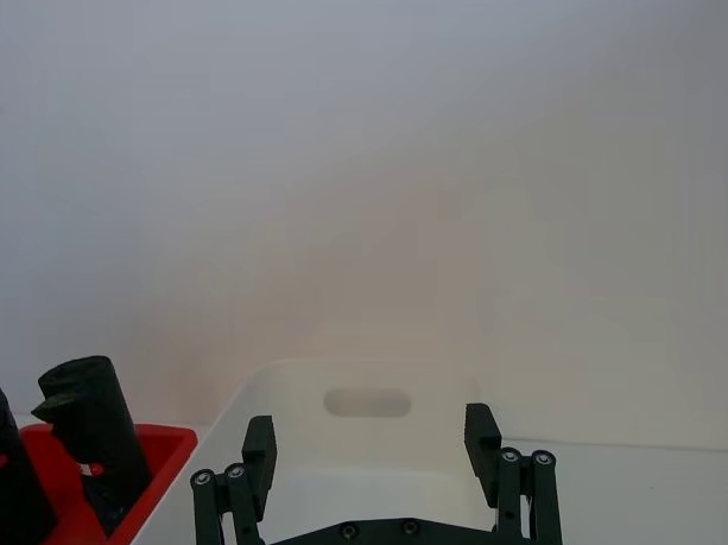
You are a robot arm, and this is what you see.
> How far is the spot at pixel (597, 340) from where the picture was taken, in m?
About 0.418 metres from the camera.
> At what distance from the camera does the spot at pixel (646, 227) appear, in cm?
About 37.8 centimetres.
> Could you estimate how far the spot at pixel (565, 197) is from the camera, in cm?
Maybe 38.1 centimetres.
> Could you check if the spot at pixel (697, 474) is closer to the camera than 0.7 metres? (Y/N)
Y
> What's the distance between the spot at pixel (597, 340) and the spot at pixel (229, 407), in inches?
My estimate is 12.7 inches.
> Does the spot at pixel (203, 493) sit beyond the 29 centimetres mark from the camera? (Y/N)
N
